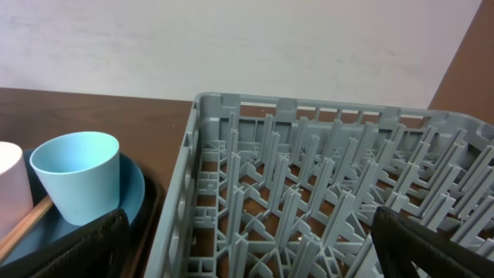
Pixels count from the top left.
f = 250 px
### How far is the plate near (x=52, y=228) from my fingertips? Tell me briefly.
Straight-line range from the fingertips to the plate: 27.3 centimetres.

### How far is the light-blue cup from my fingertips? Reply in plain English.
Straight-line range from the fingertips to the light-blue cup: 26.4 centimetres.

